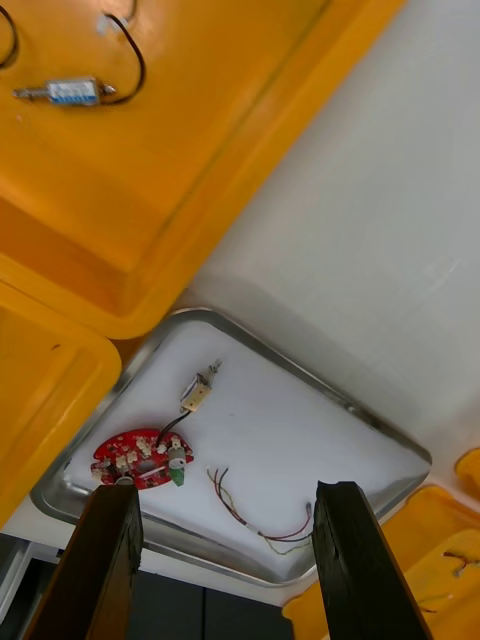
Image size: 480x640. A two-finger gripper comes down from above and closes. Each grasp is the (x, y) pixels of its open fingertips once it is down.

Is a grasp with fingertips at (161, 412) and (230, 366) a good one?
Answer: Yes

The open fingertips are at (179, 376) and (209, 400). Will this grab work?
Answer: Yes

